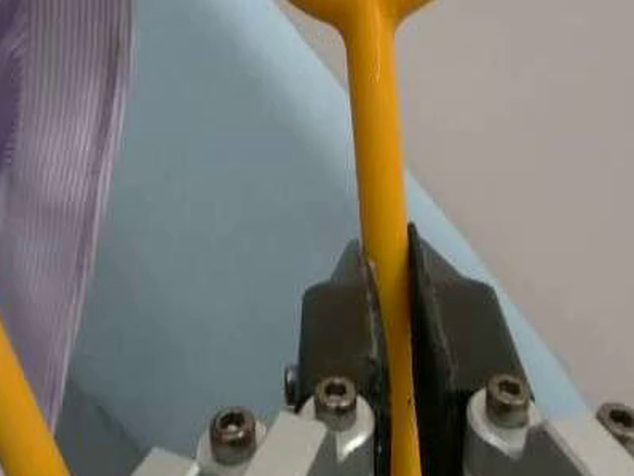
Question: Need depth of the orange bar at column 376, row 134 from the camera. Answer in cm.
Answer: 12.1

Question: I'd like to know the distance between the orange bar at column 376, row 134 and pixel column 233, row 390. Answer in cm.
Answer: 51.0

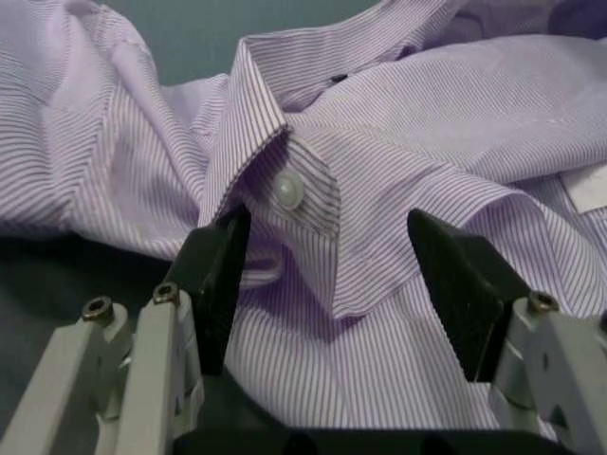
Question: Need depth of pixel column 151, row 112 from the camera. Answer in cm.
Answer: 18.3

Question: I'd like to know the distance between pixel column 151, row 204 and pixel column 208, row 232. Answer in cm.
Answer: 7.6

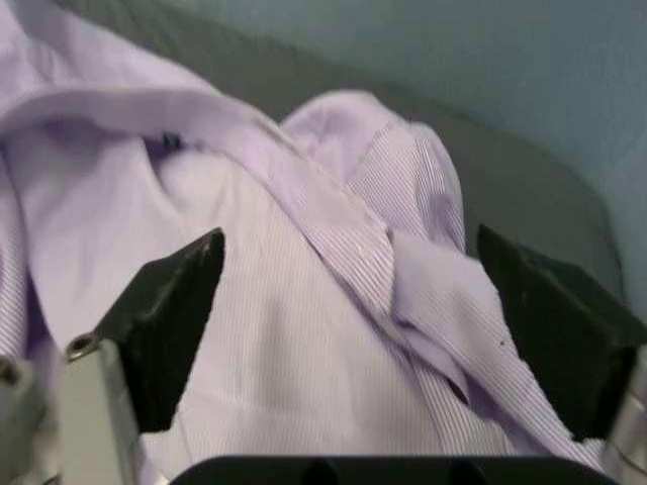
Question: Need depth of pixel column 407, row 87 from the camera. Answer in cm.
Answer: 46.0

Question: I'd like to know the distance between pixel column 509, row 217 and pixel column 407, row 87. Answer in cm.
Answer: 20.2

